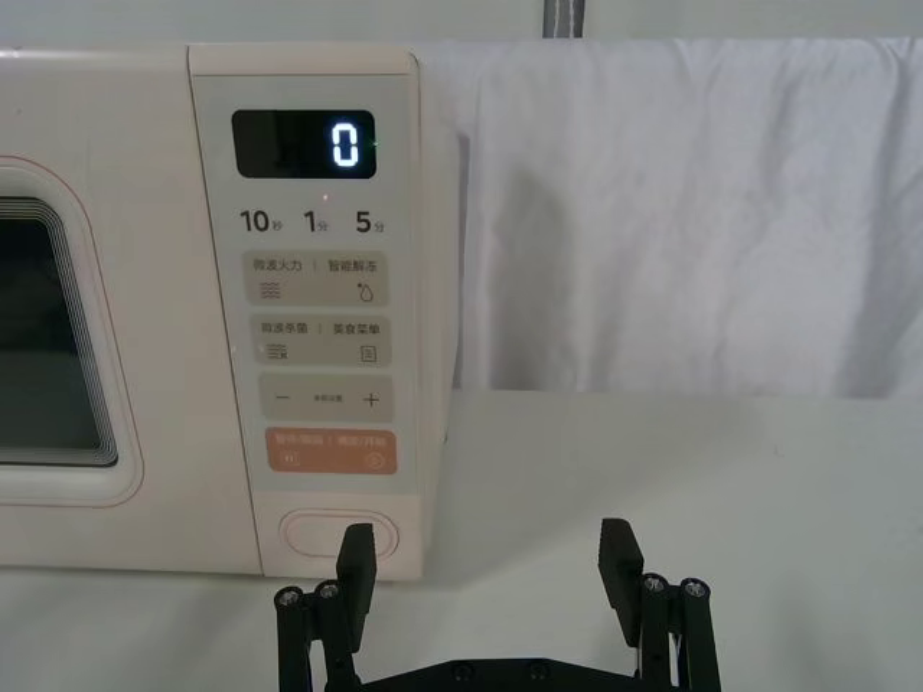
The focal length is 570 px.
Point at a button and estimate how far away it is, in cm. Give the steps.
Pixel: (286, 277)
Opposite edges: (244, 278), (387, 278)
Apparent size = 387 − 244 = 143 px
True size ≈ 5.8 cm
Distance = focal length × true size ÷ apparent size = 570 × 5.8 ÷ 143 = 23.1 cm
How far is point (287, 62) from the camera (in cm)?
20.1
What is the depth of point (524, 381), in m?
0.61
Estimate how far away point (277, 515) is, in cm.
27.1
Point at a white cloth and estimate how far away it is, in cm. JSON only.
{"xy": [697, 209], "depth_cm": 54.0}
